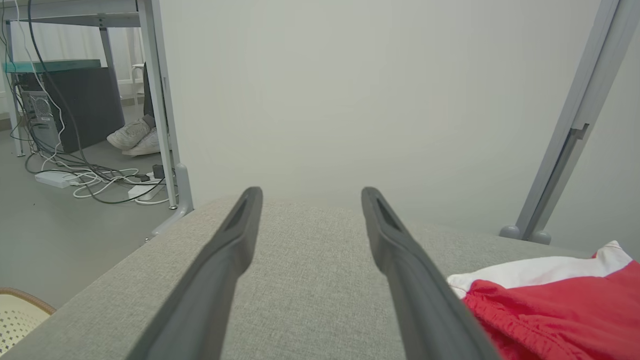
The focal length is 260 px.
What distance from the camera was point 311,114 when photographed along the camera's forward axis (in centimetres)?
67.9

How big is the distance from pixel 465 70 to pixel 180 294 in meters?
0.642

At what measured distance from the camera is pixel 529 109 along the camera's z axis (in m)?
0.536

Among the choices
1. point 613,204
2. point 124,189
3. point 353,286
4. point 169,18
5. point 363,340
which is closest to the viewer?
point 363,340

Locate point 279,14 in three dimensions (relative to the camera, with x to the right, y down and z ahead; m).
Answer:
(-0.095, -0.389, 0.604)

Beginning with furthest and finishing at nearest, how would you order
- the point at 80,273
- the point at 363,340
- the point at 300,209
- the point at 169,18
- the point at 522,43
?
the point at 80,273, the point at 169,18, the point at 522,43, the point at 300,209, the point at 363,340

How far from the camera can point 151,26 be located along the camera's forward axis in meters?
0.744

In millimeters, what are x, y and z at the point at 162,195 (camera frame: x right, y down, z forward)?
(-739, 74, 1219)

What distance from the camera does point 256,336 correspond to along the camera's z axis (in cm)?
21.8

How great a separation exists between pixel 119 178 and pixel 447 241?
1531 millimetres

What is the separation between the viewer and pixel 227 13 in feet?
2.089

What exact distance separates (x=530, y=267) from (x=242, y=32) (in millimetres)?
726

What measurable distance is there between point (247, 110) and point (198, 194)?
380mm

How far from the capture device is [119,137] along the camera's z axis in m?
1.490

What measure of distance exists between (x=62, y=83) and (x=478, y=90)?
195.4 cm

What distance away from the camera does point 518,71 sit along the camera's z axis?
0.516 m

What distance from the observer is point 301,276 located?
0.284 meters

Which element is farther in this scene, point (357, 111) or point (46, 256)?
point (46, 256)

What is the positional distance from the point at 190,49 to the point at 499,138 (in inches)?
31.81

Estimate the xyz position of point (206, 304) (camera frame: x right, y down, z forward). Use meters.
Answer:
(-0.027, 0.029, 0.061)

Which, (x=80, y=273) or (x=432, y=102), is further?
(x=80, y=273)

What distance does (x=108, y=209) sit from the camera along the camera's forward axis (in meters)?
1.110

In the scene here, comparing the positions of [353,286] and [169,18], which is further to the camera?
[169,18]
